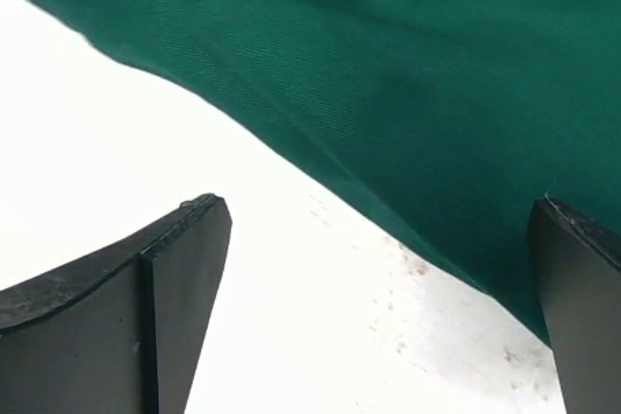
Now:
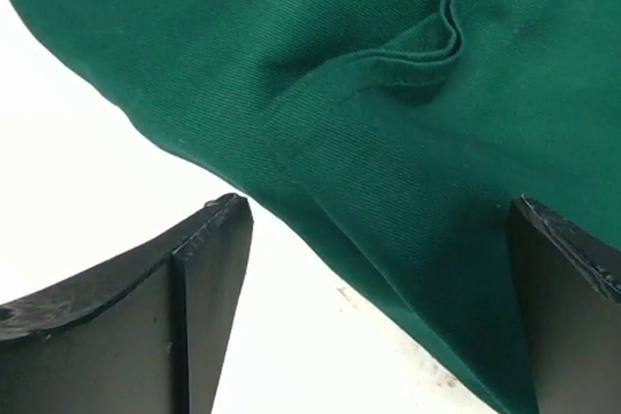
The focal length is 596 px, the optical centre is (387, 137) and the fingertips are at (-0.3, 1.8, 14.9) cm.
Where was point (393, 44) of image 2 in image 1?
out of view
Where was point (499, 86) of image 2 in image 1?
out of view
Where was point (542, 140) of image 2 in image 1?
[471, 20]
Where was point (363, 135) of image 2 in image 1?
[296, 28]
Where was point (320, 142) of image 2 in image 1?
[254, 34]
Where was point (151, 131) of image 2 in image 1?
[102, 43]
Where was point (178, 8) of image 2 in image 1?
out of view
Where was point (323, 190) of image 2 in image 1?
[263, 79]
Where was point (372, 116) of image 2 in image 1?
[303, 9]
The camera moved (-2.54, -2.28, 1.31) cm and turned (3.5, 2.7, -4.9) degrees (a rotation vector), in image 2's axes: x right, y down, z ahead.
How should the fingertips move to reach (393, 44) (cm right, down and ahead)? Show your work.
Same point in image 1: out of view, so can't triangulate
Depth by eye ≈ 15.2 cm
Right of the camera = (x - centre x) * depth / focal length = (393 - 387) * 15.2 / 596 = 0.2 cm
Down from the camera = (y - centre y) * depth / focal length = (44 - 137) * 15.2 / 596 = -2.4 cm
Offset = (right, down, depth) - fingertips = (0.2, -2.4, 15.2) - (-0.3, 1.8, 14.9) = (0.5, -4.2, 0.3) cm
Would closing now pinch that exact spot? no
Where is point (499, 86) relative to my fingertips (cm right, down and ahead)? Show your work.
Same point in image 1: out of view, so can't triangulate
Depth by eye ≈ 17.0 cm
Right of the camera = (x - centre x) * depth / focal length = (499 - 387) * 17.0 / 596 = 3.2 cm
Down from the camera = (y - centre y) * depth / focal length = (86 - 137) * 17.0 / 596 = -1.5 cm
Offset = (right, down, depth) - fingertips = (3.2, -1.5, 17.0) - (-0.3, 1.8, 14.9) = (3.5, -3.3, 2.1) cm
Would closing now pinch that exact spot? no
